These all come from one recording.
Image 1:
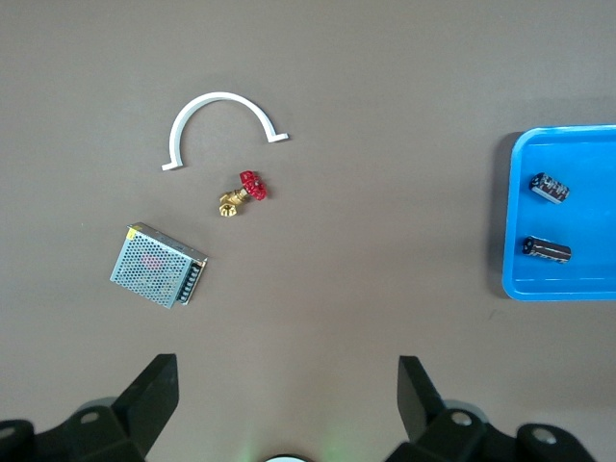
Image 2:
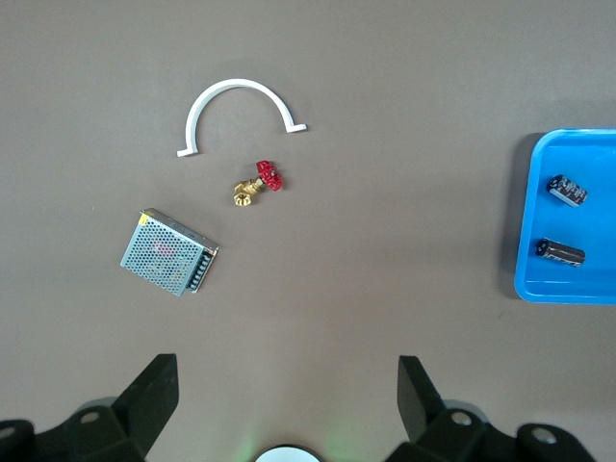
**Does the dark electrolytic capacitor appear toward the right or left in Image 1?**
right

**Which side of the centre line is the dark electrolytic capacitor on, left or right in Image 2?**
right

